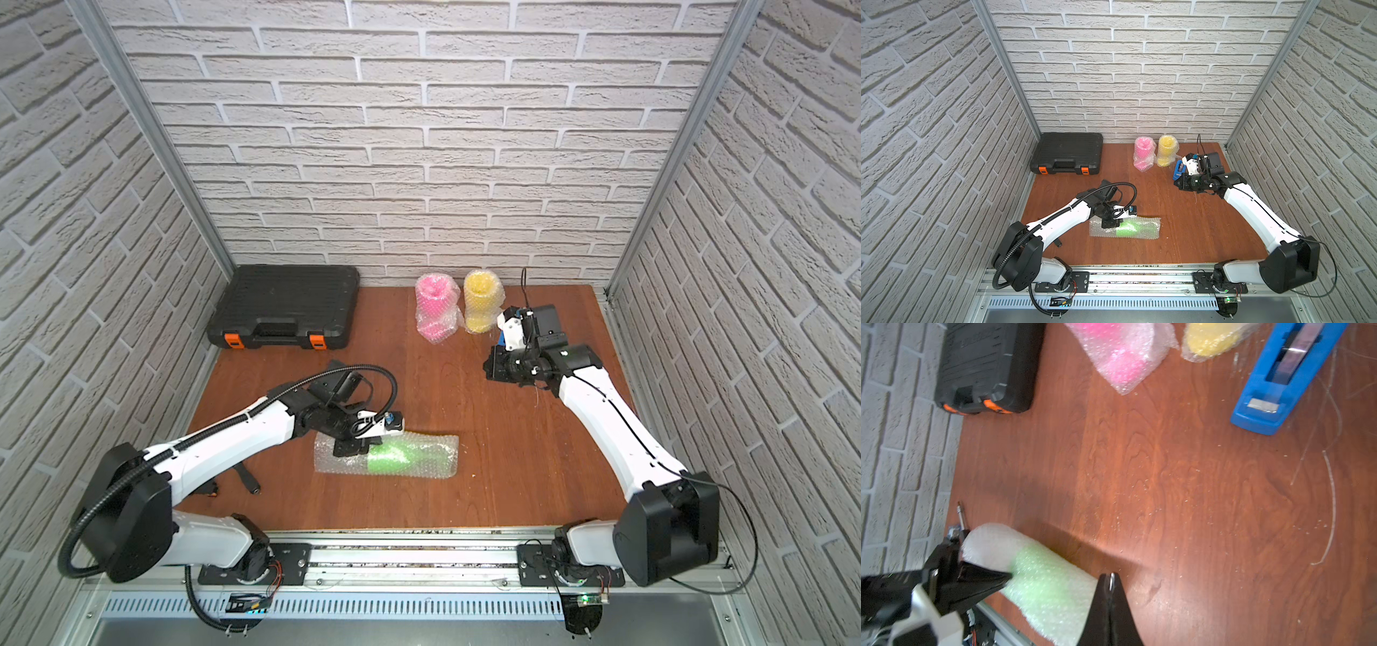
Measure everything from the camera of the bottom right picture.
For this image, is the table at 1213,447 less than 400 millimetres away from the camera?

yep

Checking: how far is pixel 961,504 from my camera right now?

Somewhere near 547 millimetres.

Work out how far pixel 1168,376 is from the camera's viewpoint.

It's about 283 millimetres away.

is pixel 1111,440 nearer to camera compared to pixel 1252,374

nope

